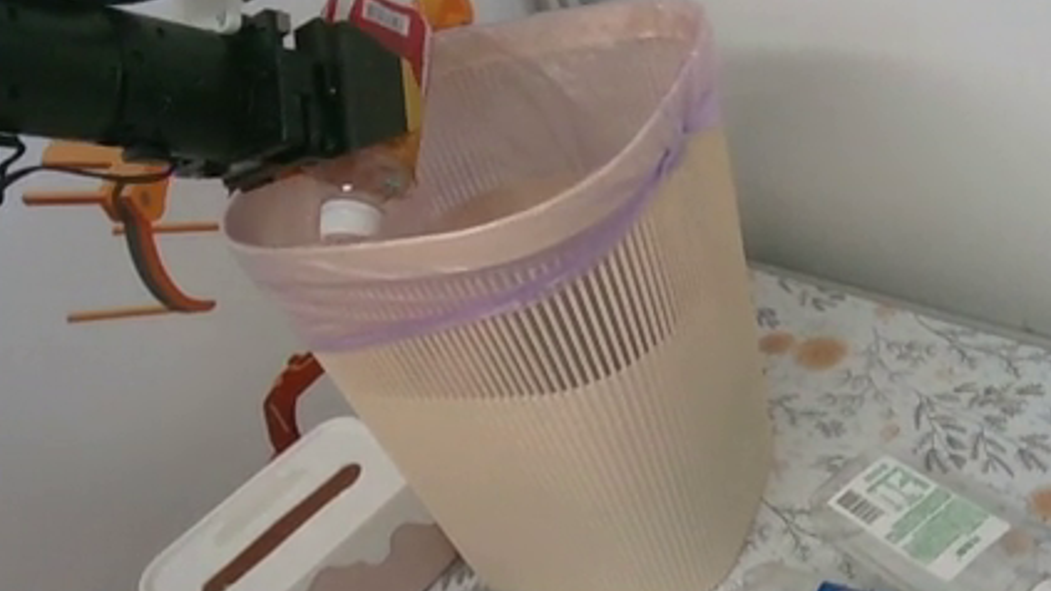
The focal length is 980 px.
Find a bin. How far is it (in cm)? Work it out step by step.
Location: (550, 425)
Opposite edges: (317, 357), (751, 288)
Span in the image = √((751 − 317)² + (357 − 288)²) = 439 px
Physical span ≈ 24.2 cm
Distance = focal length × physical span ÷ span in the image = 980 × 24.2 ÷ 439 = 54.0 cm
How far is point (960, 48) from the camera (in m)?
0.653
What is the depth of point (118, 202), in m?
0.667
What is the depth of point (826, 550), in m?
0.617
